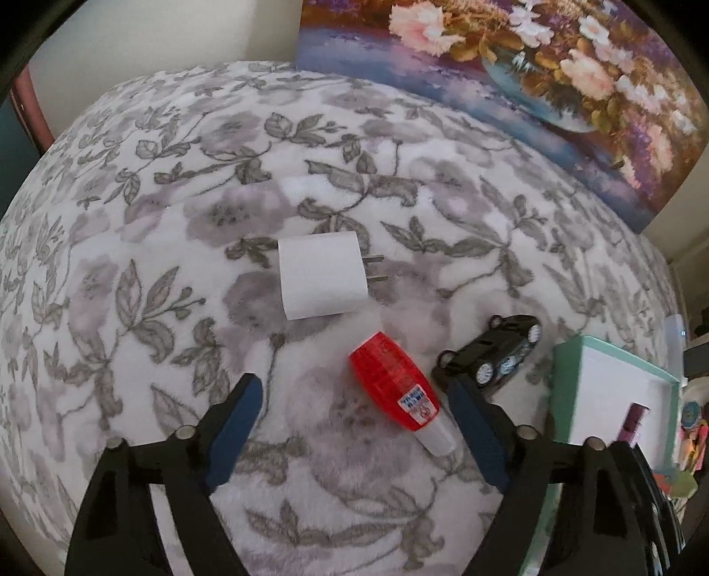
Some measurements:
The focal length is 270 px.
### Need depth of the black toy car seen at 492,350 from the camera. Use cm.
It's 12.7 cm away.

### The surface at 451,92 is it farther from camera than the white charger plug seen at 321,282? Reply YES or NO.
YES.

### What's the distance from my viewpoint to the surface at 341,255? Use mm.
The camera is 136 mm from the surface at 341,255.

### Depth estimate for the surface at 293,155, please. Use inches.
The camera is 7.5 in from the surface at 293,155.

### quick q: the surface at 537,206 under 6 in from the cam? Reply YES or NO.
NO.

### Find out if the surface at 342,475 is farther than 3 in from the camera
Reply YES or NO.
YES.

